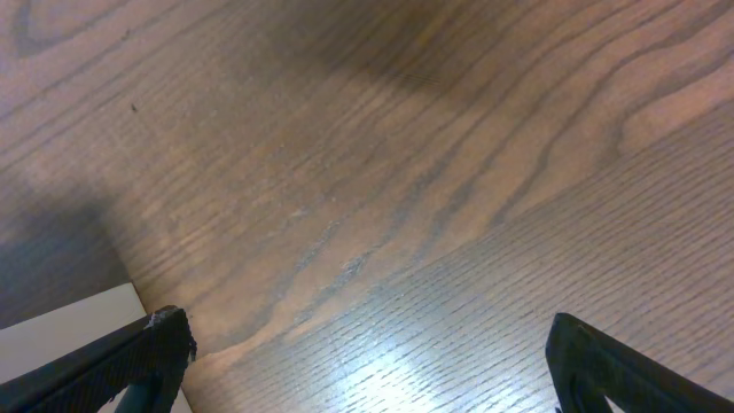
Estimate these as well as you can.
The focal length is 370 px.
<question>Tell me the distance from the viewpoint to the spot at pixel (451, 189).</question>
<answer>The depth is 21.1 centimeters.</answer>
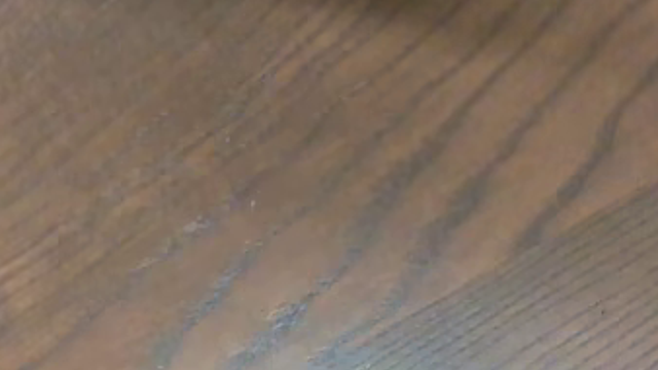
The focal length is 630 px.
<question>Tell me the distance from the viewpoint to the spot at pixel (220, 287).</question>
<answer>The depth is 22.3 centimeters.</answer>
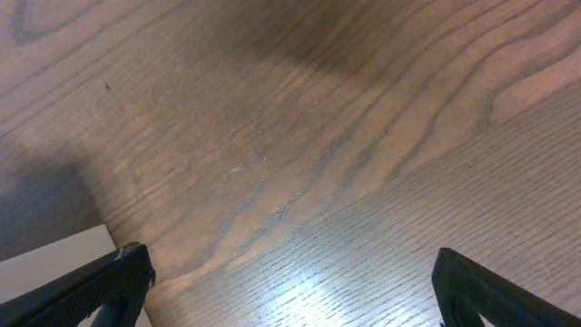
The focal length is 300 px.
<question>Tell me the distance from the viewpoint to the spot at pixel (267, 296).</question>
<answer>The depth is 23.0 centimeters.</answer>
